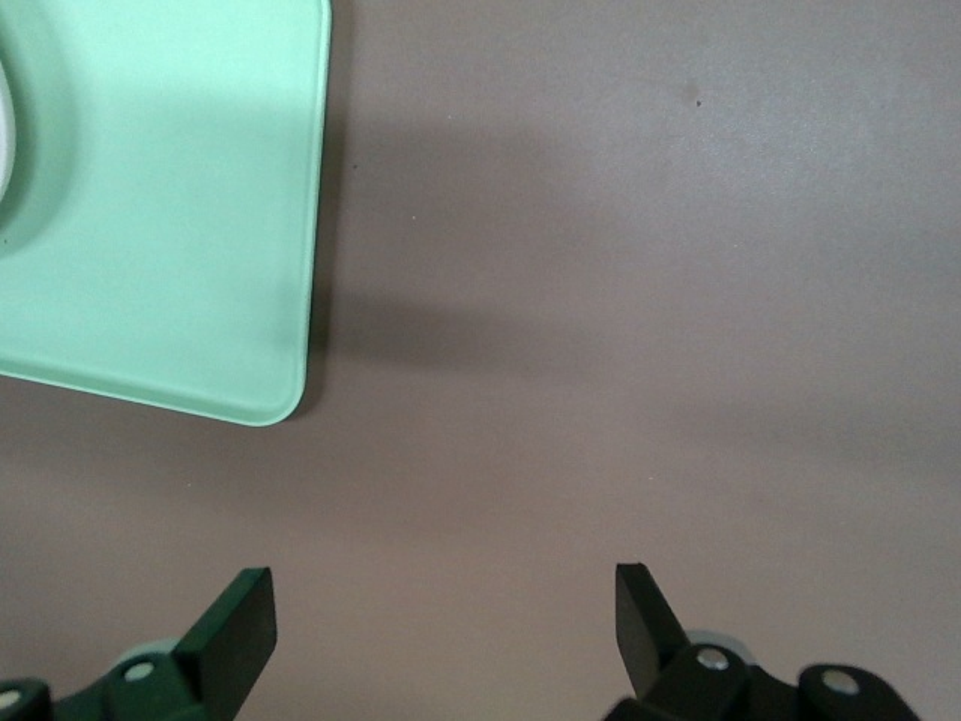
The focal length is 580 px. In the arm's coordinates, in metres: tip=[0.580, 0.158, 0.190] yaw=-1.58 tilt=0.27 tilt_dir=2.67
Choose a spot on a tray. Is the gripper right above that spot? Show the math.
Tray: pixel (152, 226)
Spot straight below the gripper: (500, 353)
Error right in the image ~ -0.199 m
Error up in the image ~ 0.073 m
Image right, in the arm's axes = (cos(yaw), sin(yaw)) = (cos(-1.58), sin(-1.58)) = (-0.009, -1.000)
Image up, in the arm's axes = (-sin(yaw), cos(yaw)) = (1.000, -0.009)
Move = error right * image right + error up * image up = -0.199 * (-0.009, -1.000) + 0.073 * (1.000, -0.009) = (0.075, 0.198) m
New position = tip + move = (0.580, 0.158) + (0.075, 0.198) = (0.655, 0.356) m
Distance to move = sqrt(0.075**2 + 0.198**2) = 0.212 m
Lined up (within 0.02 m)? 0.212 >= 0.02, so no
